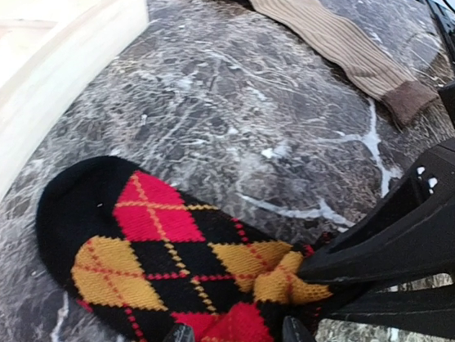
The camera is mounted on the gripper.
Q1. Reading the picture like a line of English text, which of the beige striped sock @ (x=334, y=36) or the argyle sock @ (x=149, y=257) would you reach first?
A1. the argyle sock

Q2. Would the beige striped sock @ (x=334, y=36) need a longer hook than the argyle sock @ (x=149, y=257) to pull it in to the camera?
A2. yes

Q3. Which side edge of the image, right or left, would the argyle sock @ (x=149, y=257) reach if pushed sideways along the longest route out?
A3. right

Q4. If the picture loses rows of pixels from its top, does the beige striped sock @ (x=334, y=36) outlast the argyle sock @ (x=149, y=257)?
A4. no

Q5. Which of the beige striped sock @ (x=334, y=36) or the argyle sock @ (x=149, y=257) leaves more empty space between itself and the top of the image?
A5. the argyle sock

